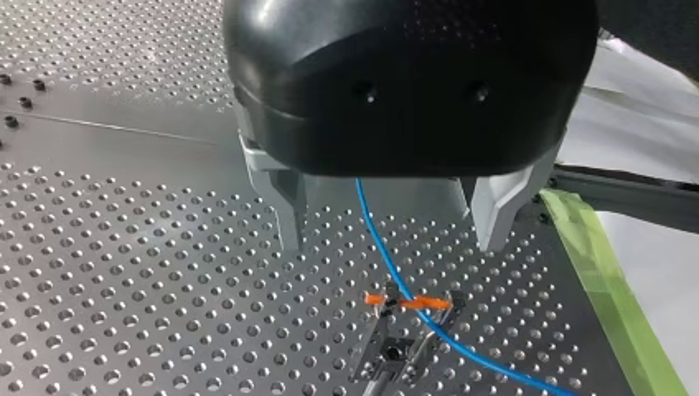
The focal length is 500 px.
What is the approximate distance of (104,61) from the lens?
1.741ft

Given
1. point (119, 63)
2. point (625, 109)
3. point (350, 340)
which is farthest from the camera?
point (625, 109)

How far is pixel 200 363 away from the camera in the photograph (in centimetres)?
32.5

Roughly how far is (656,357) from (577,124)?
0.345 m

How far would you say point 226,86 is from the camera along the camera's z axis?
1.794 ft

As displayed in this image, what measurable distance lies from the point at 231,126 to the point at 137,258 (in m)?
0.182

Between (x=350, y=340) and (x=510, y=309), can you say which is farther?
(x=510, y=309)

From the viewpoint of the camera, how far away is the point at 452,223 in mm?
471

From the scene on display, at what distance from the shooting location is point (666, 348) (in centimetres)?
41.9

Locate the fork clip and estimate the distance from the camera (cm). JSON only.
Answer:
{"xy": [388, 352], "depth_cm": 22.4}

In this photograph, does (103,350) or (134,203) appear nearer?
(103,350)

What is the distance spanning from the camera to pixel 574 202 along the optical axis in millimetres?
530

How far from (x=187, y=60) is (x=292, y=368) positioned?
15.30 inches

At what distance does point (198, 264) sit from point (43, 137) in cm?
19.2

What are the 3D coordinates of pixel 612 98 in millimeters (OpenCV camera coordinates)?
(378, -169, 739)

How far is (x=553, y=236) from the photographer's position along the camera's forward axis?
0.488 metres

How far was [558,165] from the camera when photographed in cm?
58.2

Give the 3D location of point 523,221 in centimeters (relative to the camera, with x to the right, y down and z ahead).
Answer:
(16.6, 0.8, 49.4)
